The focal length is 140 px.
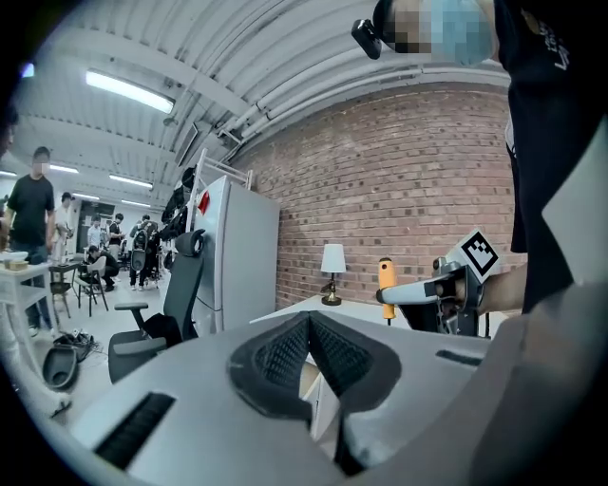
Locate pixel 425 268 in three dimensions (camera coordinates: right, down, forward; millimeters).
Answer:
(711, 160, 706)

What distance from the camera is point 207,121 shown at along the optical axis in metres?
1.50

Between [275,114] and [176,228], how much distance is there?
1520 millimetres

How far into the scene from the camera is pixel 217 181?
86.4 centimetres

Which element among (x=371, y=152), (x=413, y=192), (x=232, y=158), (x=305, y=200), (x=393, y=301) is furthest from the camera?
(x=232, y=158)

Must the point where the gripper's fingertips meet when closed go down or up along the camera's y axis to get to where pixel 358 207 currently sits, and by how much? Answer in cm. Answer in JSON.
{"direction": "up", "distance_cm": 29.3}

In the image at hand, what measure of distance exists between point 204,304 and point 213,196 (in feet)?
2.44

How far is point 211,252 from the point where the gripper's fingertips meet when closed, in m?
0.90

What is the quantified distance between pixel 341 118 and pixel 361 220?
102.9cm

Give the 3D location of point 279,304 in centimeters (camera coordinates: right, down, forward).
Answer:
(-24.1, 58.6, 126.2)

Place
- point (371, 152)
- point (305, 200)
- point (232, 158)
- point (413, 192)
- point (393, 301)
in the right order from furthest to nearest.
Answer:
point (232, 158) > point (305, 200) > point (371, 152) > point (413, 192) > point (393, 301)

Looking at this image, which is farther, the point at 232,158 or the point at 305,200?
the point at 232,158

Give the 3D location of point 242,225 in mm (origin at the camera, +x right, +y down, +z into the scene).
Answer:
(-435, -111, 944)

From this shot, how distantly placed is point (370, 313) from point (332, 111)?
1.77m

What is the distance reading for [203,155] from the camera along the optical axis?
43.34 inches

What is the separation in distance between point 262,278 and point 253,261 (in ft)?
0.56

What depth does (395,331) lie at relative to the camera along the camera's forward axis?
6.2cm

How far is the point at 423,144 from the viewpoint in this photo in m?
0.72

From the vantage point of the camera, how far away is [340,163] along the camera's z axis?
1.06 m

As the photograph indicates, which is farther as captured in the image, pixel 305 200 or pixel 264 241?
pixel 305 200

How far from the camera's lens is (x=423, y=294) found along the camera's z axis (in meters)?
0.16

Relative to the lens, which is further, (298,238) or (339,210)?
(298,238)

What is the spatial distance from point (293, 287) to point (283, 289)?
11.2cm

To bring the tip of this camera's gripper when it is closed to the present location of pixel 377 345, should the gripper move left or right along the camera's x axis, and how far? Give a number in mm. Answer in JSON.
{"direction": "right", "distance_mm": 26}

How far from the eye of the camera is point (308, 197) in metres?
1.20

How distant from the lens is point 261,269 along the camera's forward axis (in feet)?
3.56

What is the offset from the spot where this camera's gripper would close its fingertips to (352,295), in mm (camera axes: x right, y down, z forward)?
(316, 321, 817)
